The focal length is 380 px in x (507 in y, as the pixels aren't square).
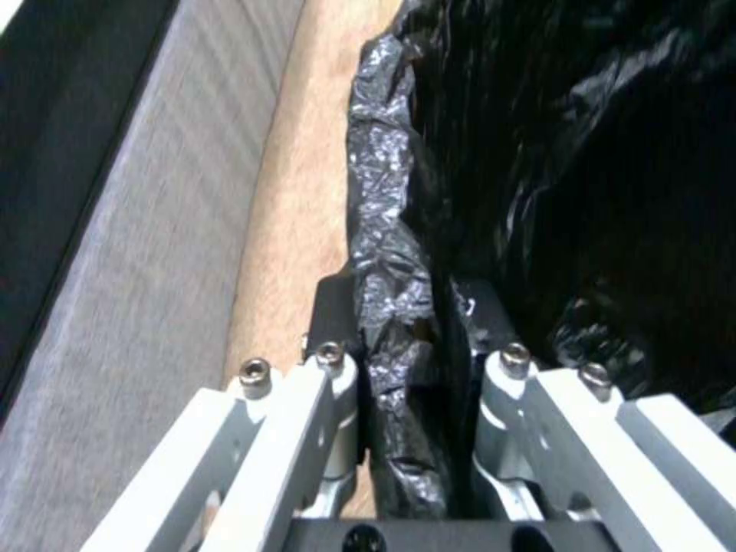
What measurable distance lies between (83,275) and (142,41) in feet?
0.563

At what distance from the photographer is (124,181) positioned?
12.82 inches

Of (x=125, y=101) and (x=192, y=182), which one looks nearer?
(x=125, y=101)

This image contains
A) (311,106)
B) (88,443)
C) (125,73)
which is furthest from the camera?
(311,106)

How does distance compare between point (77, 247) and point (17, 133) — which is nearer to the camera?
point (17, 133)

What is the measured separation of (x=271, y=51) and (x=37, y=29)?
0.314 metres

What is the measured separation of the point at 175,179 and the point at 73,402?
17.3 centimetres

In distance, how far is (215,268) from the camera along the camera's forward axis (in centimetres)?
42.1

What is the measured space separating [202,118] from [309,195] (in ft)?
0.454

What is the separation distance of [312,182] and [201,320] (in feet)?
0.609

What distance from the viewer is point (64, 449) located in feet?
0.911

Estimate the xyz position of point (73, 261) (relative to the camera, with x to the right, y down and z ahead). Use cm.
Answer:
(-23.2, -0.8, 29.3)

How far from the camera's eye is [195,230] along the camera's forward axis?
394 mm

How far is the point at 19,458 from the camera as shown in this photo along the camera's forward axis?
255mm

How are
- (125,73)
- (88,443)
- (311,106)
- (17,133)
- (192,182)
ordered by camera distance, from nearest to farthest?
1. (17,133)
2. (88,443)
3. (125,73)
4. (192,182)
5. (311,106)

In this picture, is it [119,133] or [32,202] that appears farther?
[119,133]

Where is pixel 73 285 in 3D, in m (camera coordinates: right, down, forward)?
(-0.231, 0.007, 0.291)

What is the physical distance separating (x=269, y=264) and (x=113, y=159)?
0.182 m

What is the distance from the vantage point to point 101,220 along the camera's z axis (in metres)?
0.308

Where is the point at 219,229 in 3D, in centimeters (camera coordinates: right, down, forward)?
(-16.9, -3.9, 42.9)

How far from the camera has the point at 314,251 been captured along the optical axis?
0.444 metres

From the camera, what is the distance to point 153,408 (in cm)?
34.5

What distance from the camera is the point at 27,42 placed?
0.259m
